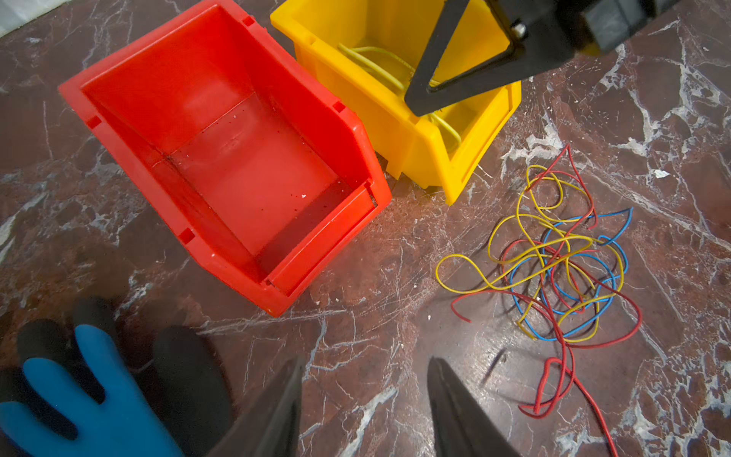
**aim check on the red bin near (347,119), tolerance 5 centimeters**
No.

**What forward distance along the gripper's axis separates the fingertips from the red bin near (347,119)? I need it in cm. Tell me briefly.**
Looks like 11.2 centimeters.

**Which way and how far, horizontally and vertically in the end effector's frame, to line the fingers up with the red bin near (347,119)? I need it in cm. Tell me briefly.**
The gripper should go 1.1 centimeters left and 7.2 centimeters up.

